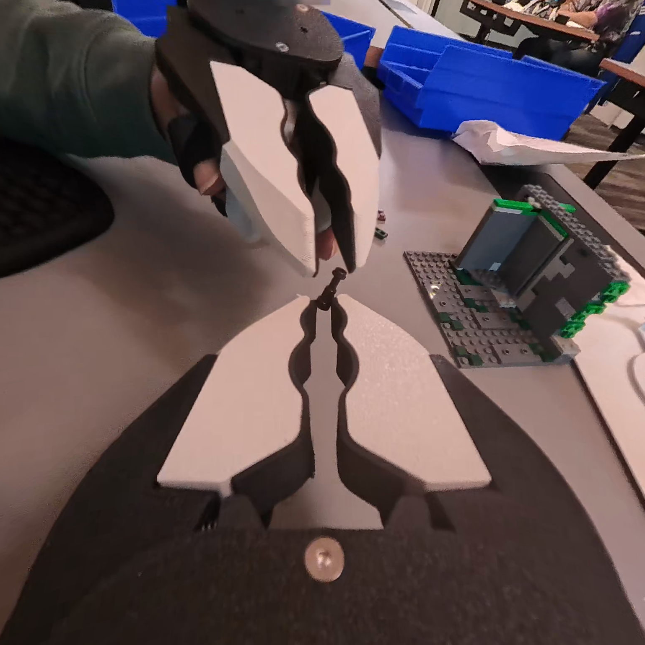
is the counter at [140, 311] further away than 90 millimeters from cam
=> Yes.
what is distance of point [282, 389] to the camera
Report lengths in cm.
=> Approximately 8.4 centimeters.
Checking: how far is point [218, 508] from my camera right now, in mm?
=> The depth is 62 millimeters.
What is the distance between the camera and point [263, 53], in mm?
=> Point [263, 53] sits about 145 millimeters away.
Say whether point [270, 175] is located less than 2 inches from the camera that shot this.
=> No.
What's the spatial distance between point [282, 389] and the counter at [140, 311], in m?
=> Roughly 0.176 meters in a straight line.
